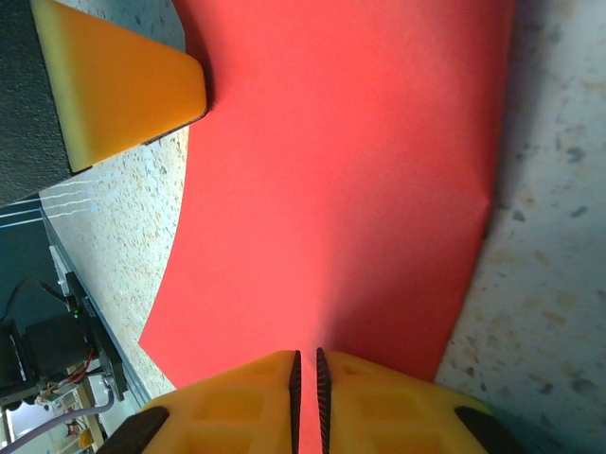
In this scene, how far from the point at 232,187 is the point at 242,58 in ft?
0.120

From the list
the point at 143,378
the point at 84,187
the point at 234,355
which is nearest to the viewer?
the point at 234,355

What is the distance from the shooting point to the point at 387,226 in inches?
2.77

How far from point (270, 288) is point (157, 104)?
2.26 inches

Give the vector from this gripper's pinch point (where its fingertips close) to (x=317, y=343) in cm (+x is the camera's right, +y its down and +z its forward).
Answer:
(0.2, -0.5, 0.5)

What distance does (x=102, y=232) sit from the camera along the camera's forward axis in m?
0.278

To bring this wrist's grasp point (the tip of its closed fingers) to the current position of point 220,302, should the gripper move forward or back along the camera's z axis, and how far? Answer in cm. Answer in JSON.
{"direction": "forward", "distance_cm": 4.6}

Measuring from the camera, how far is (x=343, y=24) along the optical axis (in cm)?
6.5

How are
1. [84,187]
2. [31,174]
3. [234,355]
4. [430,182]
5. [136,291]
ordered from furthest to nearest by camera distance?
[84,187], [136,291], [234,355], [31,174], [430,182]

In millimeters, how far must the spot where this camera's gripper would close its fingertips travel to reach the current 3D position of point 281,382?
22

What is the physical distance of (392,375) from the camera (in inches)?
2.92

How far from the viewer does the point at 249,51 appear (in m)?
0.086

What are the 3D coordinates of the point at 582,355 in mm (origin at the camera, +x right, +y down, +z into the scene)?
(38, 17, 50)

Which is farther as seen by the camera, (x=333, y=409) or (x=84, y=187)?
(x=84, y=187)

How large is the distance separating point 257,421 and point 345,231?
4.0 centimetres

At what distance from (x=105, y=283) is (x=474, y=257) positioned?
1.135 ft

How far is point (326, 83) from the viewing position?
0.072 meters

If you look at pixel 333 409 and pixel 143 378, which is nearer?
pixel 333 409

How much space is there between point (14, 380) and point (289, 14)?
45.7 cm

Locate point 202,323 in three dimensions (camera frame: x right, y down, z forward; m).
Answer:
(-0.045, 0.041, 0.161)

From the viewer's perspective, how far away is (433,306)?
0.067 metres

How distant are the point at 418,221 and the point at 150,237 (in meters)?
0.159

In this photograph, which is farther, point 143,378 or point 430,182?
point 143,378

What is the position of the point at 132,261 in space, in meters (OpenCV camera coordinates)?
(-0.108, 0.019, 0.232)

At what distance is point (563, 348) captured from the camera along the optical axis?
52mm

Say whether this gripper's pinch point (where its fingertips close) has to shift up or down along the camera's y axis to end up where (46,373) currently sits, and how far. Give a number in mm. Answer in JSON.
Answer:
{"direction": "down", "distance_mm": 121}

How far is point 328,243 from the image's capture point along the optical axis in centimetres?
8.4
